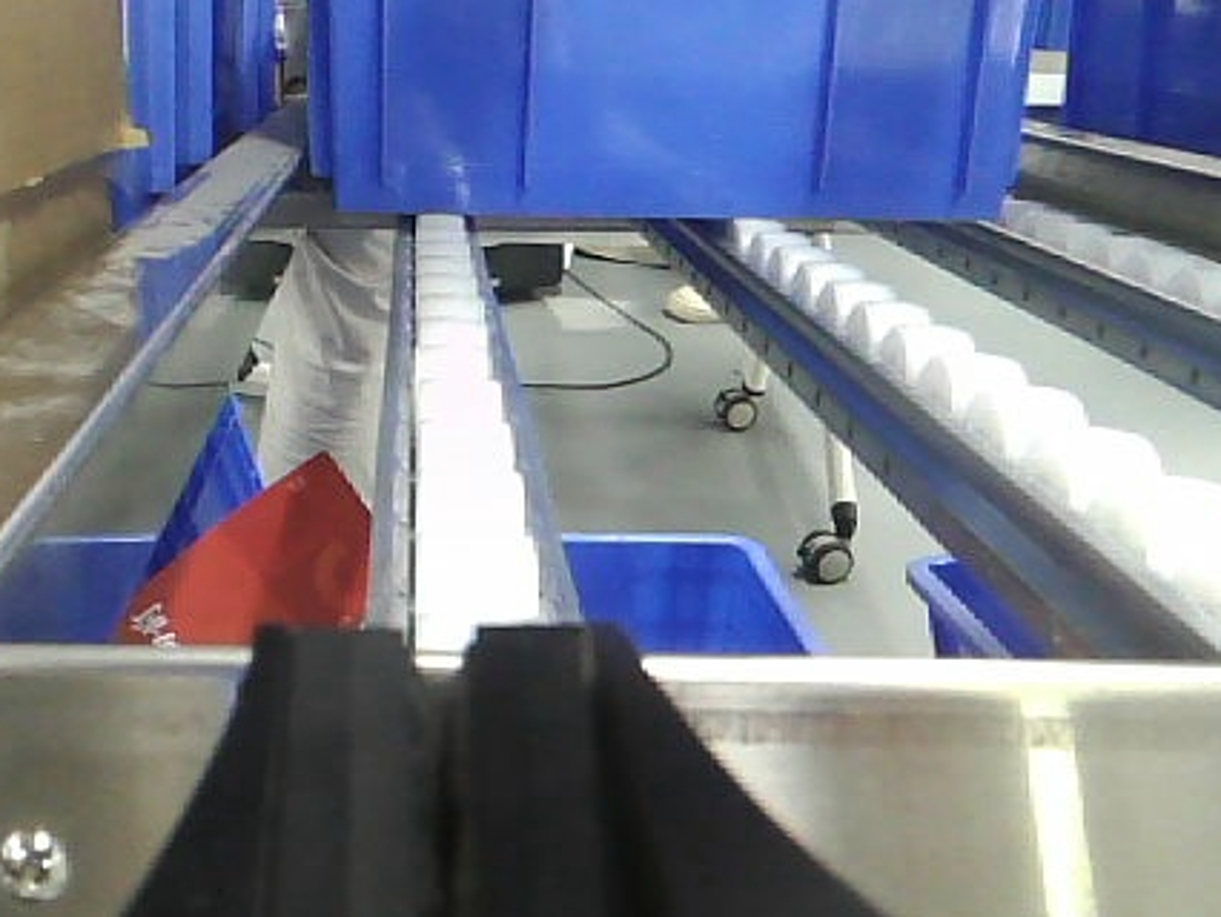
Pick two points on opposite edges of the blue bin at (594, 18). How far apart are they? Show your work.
True size ~ 32.6 cm
Opposite edges: (310, 18), (1030, 18)
Apparent size = 1030 - 310 = 720 px
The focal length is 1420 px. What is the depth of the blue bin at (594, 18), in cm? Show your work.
Distance = focal length * true size / apparent size = 1420 * 32.6 / 720 = 64.3 cm
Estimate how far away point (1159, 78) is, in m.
0.872
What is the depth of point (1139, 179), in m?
0.760
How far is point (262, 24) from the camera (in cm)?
101.5
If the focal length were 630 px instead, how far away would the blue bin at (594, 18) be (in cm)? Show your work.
Distance = focal length * true size / apparent size = 630 * 32.6 / 720 = 28.5 cm
